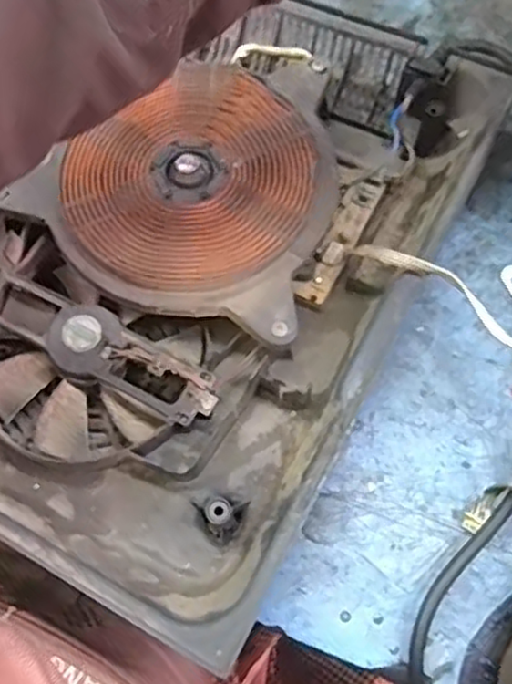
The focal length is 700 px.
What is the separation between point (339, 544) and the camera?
1.142ft

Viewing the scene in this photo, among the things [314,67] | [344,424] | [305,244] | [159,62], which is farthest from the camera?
[314,67]

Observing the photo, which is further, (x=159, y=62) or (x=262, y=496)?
(x=262, y=496)

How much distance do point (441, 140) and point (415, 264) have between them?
0.363ft

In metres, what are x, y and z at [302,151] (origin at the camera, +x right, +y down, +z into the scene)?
(0.025, -0.102, 0.377)

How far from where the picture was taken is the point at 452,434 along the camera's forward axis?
369 mm

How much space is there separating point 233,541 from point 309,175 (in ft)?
0.625

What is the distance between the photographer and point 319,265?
0.390 metres

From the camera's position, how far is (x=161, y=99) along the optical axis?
39.0 centimetres

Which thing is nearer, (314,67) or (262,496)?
(262,496)

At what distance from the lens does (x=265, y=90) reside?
1.299 ft

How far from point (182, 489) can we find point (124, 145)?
0.187m

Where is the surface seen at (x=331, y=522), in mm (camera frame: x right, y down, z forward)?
(37, 90, 352)

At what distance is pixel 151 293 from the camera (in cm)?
34.7

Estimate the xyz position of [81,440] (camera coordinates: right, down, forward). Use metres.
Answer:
(-0.089, 0.050, 0.353)

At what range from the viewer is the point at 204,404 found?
1.110 feet

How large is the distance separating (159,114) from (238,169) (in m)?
0.058

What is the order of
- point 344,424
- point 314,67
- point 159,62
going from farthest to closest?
point 314,67 > point 344,424 > point 159,62

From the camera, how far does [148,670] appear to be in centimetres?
36.1

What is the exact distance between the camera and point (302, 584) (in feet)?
1.118

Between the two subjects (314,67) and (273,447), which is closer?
(273,447)

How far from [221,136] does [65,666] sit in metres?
0.284

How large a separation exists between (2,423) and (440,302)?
0.812ft
